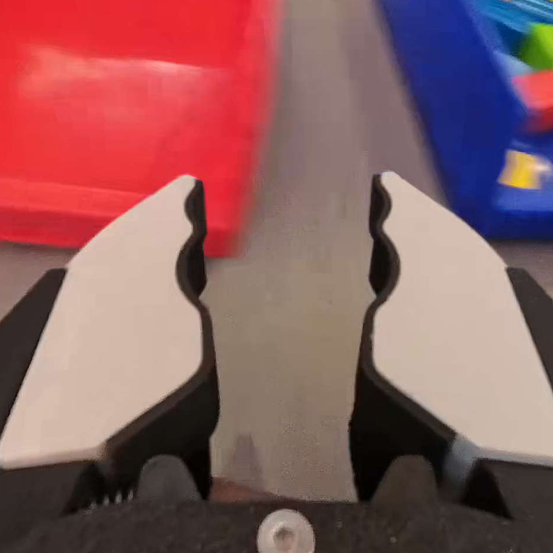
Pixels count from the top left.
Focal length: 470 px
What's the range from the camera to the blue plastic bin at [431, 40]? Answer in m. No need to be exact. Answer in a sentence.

Looking through the camera, the blue plastic bin at [431, 40] is about 0.27 m away.

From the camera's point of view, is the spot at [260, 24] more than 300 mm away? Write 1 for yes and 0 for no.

0

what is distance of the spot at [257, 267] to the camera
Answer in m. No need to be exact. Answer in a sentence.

The depth of the spot at [257, 267] is 0.25 m.

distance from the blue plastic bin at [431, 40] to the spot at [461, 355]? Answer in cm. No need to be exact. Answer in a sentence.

The blue plastic bin at [431, 40] and the spot at [461, 355] are 26 cm apart.

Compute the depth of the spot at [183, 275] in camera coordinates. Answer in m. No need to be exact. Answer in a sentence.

Relative to the camera, the spot at [183, 275] sits at a depth of 0.09 m.

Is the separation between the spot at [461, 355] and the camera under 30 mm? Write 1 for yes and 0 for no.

0

